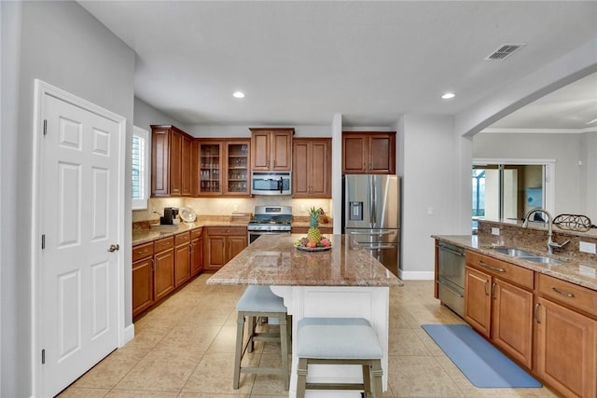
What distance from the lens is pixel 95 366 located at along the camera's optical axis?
2252 mm

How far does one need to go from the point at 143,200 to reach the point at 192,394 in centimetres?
301

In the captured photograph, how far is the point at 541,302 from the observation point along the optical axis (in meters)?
2.00

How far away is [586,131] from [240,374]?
739cm

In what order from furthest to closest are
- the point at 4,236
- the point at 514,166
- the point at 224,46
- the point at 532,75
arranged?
1. the point at 514,166
2. the point at 532,75
3. the point at 224,46
4. the point at 4,236

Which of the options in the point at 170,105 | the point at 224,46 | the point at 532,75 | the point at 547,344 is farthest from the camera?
the point at 170,105

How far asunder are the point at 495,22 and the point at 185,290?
4.57 m

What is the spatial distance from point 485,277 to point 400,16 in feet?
7.68

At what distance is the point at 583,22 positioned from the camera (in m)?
2.16

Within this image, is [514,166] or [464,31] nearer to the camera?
[464,31]

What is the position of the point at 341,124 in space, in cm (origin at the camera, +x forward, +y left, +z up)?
(510, -77, 133)

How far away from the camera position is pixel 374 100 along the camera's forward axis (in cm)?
398

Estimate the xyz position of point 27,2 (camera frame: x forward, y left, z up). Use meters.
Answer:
(1.67, 1.59, 1.15)

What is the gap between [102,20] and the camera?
2205 millimetres

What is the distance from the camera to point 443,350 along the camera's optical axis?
2539 mm

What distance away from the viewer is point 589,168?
5492 millimetres

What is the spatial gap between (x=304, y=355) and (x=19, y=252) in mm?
1720

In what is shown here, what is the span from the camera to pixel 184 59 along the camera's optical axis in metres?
2.79

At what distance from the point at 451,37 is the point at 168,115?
13.7ft

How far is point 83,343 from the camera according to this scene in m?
2.13

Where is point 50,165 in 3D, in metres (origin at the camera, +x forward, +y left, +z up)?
(1.84, 1.59, 0.22)

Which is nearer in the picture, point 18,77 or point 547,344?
point 18,77

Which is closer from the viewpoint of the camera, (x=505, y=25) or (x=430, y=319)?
(x=505, y=25)
